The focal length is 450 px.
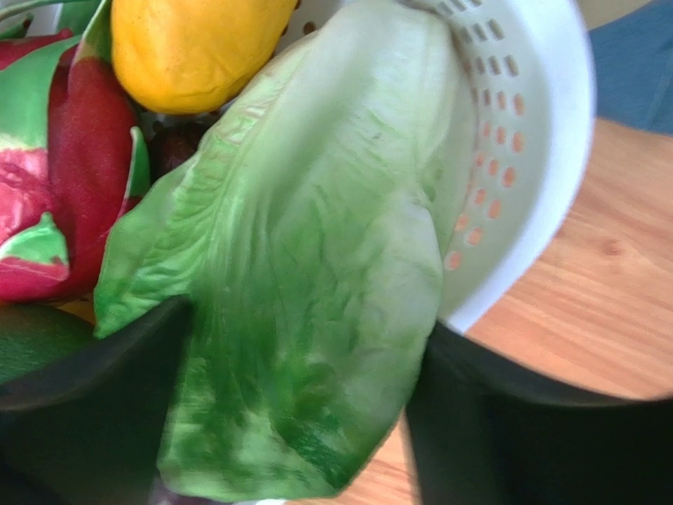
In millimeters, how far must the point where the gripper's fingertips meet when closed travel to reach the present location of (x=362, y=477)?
241

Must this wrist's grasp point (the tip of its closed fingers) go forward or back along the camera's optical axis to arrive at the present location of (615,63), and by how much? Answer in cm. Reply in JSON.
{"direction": "forward", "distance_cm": 2.8}

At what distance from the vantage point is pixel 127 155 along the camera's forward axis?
17.3cm

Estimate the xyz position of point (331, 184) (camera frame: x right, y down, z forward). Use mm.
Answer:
(-2, -17, 115)

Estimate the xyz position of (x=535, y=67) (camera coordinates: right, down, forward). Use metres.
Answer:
(0.053, -0.049, 0.126)

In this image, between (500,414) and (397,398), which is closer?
(500,414)

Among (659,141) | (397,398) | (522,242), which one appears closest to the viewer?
(397,398)

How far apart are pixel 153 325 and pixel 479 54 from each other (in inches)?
4.86

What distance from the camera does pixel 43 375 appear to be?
0.253 ft

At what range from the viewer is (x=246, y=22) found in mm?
142

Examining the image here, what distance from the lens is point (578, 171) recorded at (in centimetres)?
13.3

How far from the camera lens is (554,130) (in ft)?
0.424

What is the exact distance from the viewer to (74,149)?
15.3 cm

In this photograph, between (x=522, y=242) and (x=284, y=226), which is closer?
(x=284, y=226)

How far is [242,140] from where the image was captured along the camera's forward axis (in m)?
0.122

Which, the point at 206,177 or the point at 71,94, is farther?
the point at 71,94

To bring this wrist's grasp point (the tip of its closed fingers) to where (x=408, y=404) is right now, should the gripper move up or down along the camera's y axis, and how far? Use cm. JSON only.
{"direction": "down", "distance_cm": 2.2}

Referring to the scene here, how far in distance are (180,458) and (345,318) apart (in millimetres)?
58

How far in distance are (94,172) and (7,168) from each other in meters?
0.029

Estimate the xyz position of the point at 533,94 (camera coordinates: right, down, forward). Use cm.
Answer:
(5.4, -4.4, 13.1)

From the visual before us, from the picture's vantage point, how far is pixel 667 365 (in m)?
0.268

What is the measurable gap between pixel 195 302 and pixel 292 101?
0.195 ft

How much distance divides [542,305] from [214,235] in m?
0.201

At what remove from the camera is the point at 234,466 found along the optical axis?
111mm

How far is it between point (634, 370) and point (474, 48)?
0.719 feet

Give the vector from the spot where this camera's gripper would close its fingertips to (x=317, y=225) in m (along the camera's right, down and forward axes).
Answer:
(0.013, -0.023, -0.037)

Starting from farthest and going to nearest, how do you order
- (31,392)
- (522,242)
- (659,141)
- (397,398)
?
1. (659,141)
2. (522,242)
3. (397,398)
4. (31,392)
